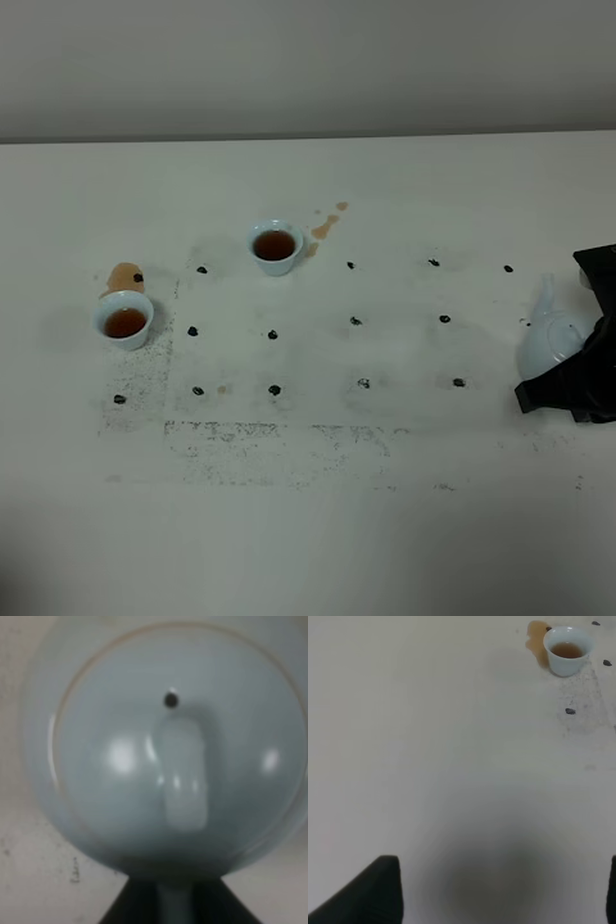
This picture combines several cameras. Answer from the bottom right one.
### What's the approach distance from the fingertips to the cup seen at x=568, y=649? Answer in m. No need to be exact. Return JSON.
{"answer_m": 0.39}

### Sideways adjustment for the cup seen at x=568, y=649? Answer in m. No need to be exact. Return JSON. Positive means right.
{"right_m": 0.08}

